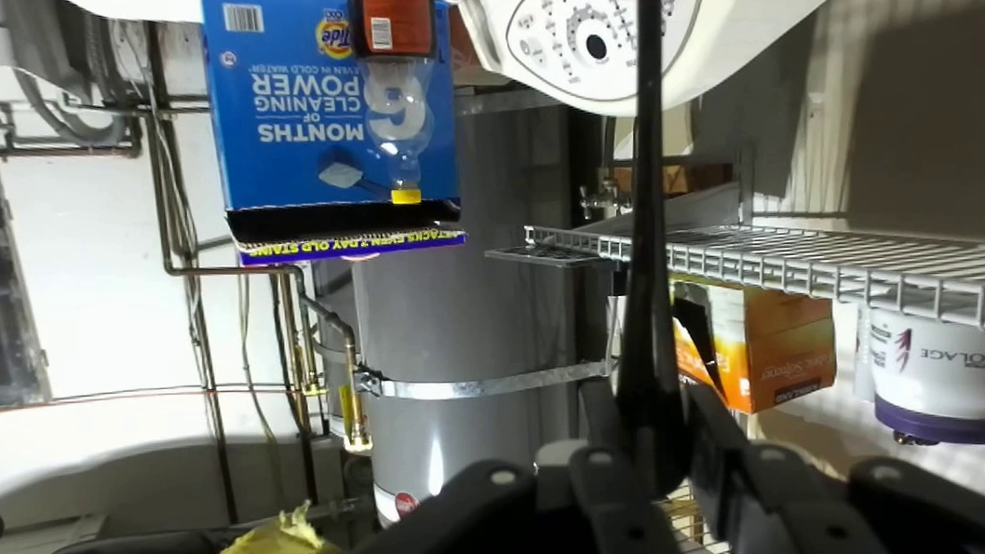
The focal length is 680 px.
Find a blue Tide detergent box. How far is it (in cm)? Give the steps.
Position in the image: (302, 173)
Endpoints: (214, 133), (454, 118)
Apparent size = sqrt((454 - 214)**2 + (133 - 118)**2) = 240 px
Physical size ~ 29.4 cm
Depth = focal length * physical size / apparent size = 680 * 29.4 / 240 = 83.3 cm
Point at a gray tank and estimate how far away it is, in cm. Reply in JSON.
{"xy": [469, 433], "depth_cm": 141.0}
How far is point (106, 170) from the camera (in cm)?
213.2
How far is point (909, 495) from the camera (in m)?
0.113
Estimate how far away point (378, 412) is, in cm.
149.9
